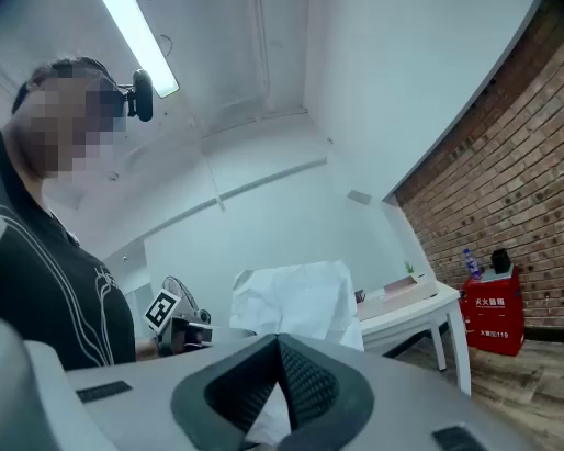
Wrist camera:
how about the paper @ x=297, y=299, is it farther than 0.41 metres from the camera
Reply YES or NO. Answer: NO.
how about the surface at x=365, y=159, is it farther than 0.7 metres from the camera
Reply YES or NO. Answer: YES.
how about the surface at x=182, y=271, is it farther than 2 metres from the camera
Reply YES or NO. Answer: NO.
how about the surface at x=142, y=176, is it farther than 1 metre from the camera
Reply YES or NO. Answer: YES.
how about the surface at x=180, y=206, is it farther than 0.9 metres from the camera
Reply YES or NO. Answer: YES.
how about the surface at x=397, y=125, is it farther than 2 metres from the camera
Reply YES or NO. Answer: NO.
